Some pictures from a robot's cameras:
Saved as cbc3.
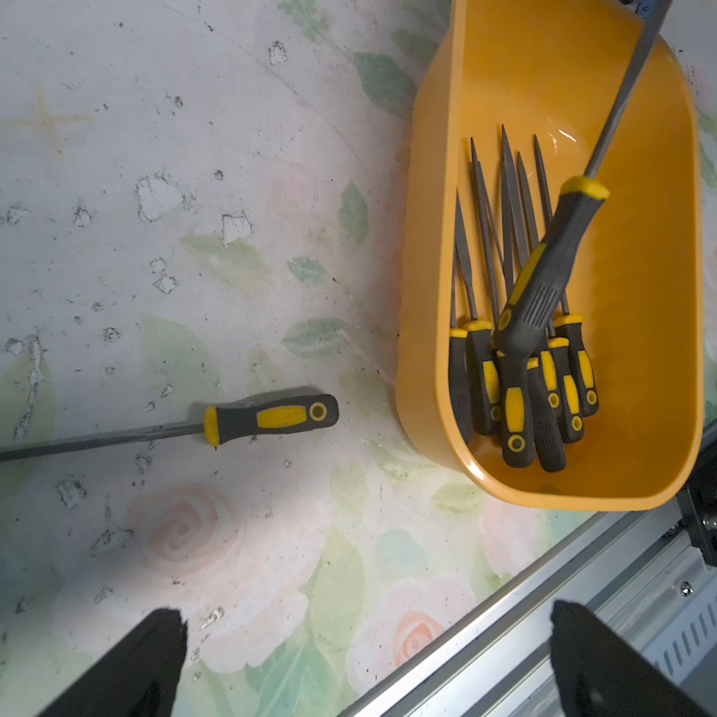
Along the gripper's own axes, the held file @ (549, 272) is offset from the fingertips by 3 inches right, 2 inches up and 5 inches forward.
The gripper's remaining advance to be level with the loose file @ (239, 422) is 3 inches.
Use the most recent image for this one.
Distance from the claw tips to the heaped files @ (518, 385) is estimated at 6 inches.
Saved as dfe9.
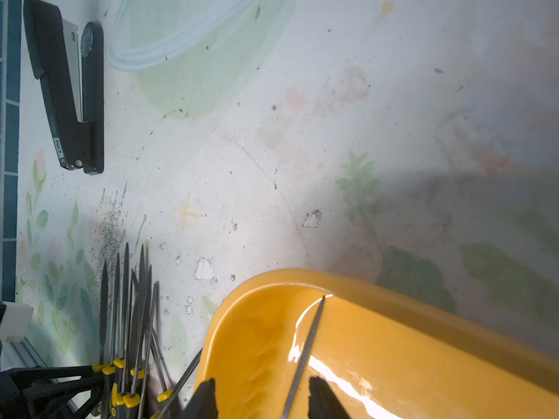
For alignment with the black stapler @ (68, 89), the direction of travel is left.
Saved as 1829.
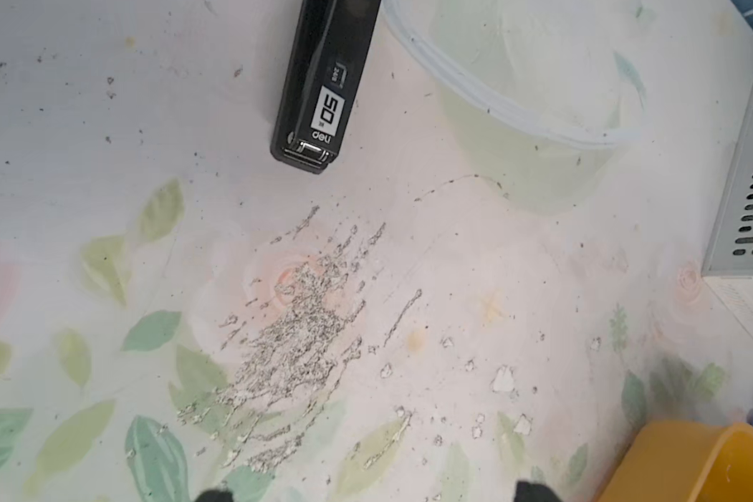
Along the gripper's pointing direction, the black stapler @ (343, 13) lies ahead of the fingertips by 8 inches.
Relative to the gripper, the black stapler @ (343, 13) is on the left.
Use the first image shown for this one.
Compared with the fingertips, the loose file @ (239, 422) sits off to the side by 2 inches left.
